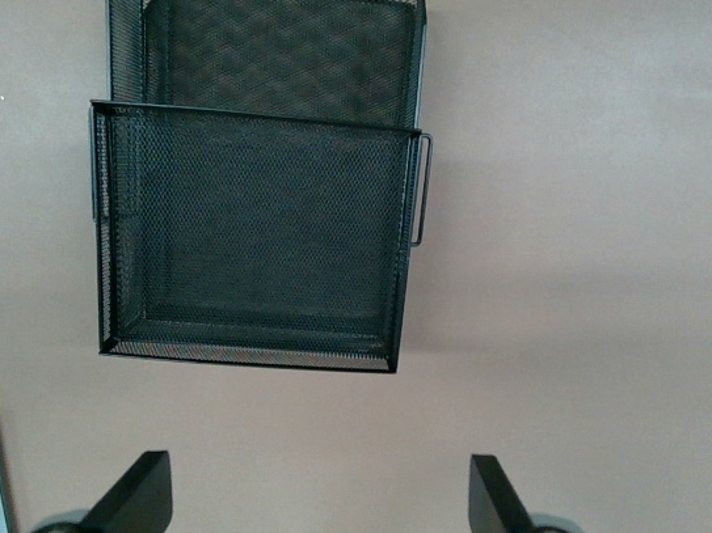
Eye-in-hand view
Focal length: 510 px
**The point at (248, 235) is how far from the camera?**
It's roughly 21.0 in from the lens.

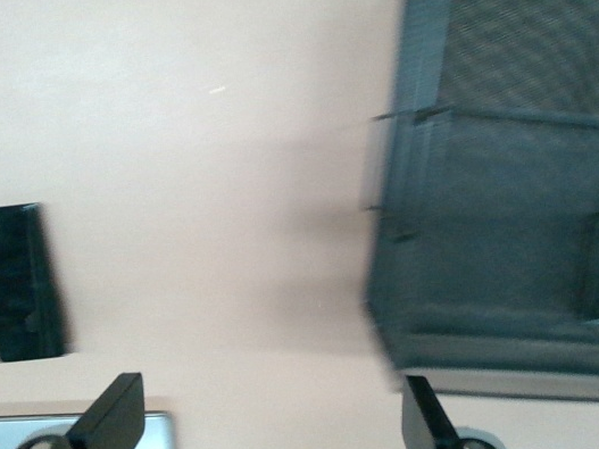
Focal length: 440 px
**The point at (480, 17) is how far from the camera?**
It's roughly 15.8 in from the lens.

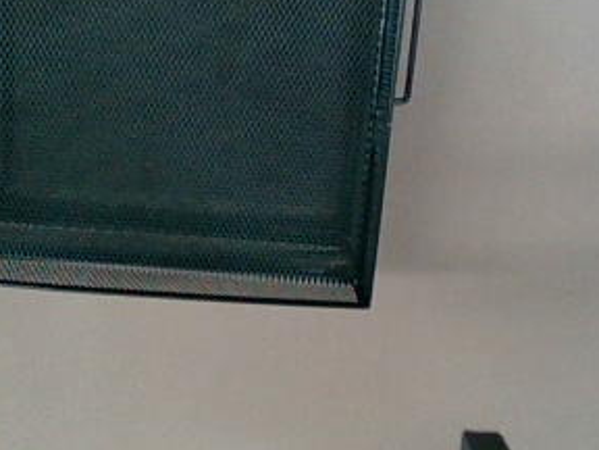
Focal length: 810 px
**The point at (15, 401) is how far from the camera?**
It's roughly 23.5 in from the lens.

